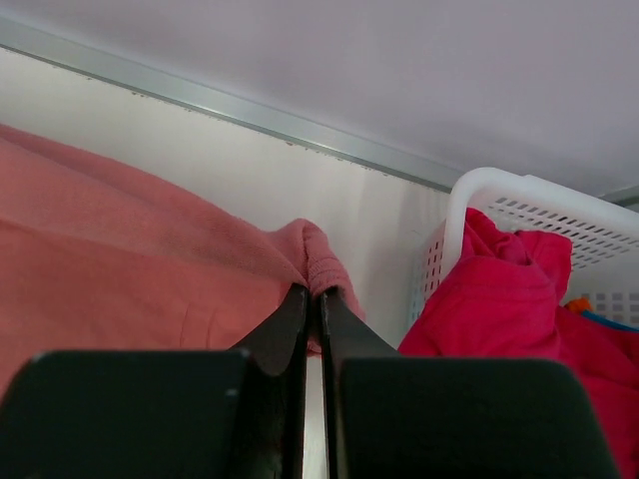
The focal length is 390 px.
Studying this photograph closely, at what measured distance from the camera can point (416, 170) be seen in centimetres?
38.9

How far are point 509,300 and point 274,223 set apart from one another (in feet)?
0.621

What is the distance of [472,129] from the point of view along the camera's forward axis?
0.337 m

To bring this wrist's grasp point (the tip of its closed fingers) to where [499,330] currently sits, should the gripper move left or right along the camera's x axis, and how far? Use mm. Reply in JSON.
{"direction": "right", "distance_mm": 93}

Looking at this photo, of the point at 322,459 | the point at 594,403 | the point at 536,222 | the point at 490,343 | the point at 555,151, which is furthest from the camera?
the point at 555,151

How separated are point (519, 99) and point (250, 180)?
21.8 cm

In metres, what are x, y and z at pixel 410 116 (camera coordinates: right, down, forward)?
(0.077, -0.105, 0.334)

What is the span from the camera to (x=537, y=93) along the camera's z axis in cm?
28.0

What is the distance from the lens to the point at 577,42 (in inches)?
9.16

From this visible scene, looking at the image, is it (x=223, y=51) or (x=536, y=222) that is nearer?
(x=223, y=51)

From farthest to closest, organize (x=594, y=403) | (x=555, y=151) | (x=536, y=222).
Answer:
(x=555, y=151) → (x=536, y=222) → (x=594, y=403)

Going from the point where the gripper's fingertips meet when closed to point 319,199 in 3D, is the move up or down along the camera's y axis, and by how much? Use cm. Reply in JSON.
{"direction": "up", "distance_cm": 5.3}

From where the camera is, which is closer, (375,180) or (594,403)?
(594,403)

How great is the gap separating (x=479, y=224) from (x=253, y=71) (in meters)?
0.213

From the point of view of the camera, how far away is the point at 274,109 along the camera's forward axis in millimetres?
352

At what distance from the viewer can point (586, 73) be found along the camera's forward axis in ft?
0.835

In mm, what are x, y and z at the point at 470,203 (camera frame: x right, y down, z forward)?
(109, -26, 285)

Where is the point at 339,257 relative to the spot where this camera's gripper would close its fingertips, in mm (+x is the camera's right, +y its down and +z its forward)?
(19, -2, 188)

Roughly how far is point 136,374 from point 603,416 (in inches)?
13.44

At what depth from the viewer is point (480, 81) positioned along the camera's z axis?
278mm

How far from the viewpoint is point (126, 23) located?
0.928 ft

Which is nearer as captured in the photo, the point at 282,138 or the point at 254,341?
the point at 254,341

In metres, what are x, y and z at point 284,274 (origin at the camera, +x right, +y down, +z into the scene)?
(-0.013, 0.013, 0.139)

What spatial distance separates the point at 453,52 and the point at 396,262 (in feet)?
0.577

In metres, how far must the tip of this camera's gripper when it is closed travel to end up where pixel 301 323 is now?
0.051

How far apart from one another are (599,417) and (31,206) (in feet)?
1.187

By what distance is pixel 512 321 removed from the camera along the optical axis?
20.1cm
